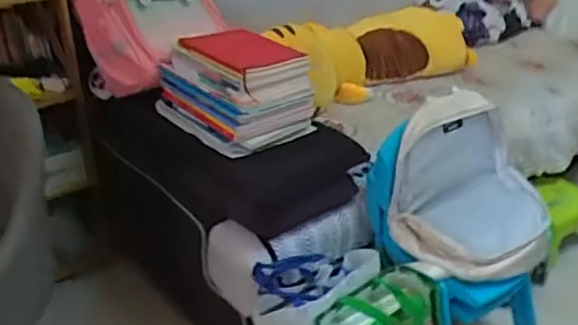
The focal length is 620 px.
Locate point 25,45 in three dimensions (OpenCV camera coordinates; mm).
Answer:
(-663, -296, 1549)

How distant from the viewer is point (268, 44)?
4.484 feet

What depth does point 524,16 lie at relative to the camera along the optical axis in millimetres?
2297

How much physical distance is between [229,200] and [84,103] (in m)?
0.502

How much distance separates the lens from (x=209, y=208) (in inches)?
52.52

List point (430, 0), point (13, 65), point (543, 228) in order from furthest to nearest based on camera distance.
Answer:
point (430, 0) > point (13, 65) > point (543, 228)

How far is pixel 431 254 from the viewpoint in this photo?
128.9 centimetres

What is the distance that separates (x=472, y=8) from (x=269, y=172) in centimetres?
124.7

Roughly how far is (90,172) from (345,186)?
66.3cm

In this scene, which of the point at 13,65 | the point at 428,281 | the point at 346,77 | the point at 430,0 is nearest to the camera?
the point at 428,281

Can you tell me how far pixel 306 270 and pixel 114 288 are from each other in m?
0.630

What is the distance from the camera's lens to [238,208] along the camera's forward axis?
1271mm

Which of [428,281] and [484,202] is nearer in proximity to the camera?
[428,281]

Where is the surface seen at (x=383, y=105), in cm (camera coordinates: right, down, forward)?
(27.3, -16.5, 177.0)

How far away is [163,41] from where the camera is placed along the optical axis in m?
1.443

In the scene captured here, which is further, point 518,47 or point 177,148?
point 518,47

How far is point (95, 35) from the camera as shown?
1434 millimetres

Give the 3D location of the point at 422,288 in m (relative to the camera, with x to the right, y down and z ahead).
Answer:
(0.258, 0.243, 1.190)

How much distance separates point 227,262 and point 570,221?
1.081 meters

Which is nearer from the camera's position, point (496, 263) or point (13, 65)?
point (496, 263)

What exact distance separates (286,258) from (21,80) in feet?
2.884

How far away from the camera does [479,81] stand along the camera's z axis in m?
1.963

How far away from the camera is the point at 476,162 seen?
142.8 cm
